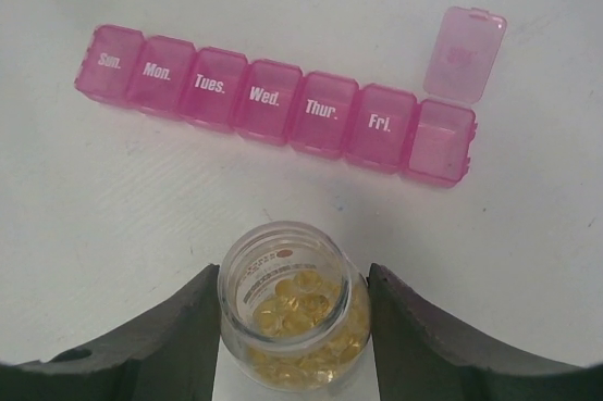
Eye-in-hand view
How wide should I open the fingers to get around the small cap seen at <470, 34>? Roughly is fine.
~3 cm
Compared to 2 cm, is the bottle seen at <292, 291> wider?
yes
